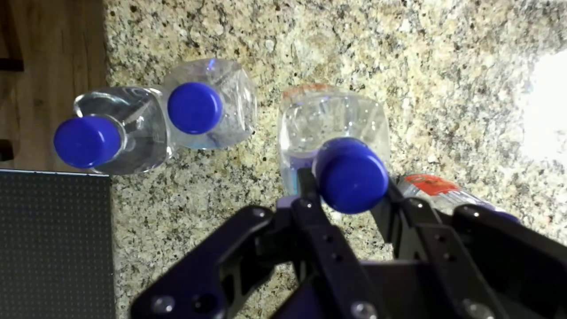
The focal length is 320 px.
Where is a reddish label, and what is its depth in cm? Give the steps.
Location: (432, 184)
Edges: (408, 181), (458, 190)
Size in pixels = sqrt((458 - 408)**2 + (190 - 181)**2) = 51 px
True size ~ 5.4 cm
Depth = focal length * true size / size in pixels = 320 * 5.4 / 51 = 33.9 cm
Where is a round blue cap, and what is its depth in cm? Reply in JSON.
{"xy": [349, 169], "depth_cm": 13.7}
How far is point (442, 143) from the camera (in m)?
0.39
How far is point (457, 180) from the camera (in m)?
0.40
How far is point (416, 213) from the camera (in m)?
0.12
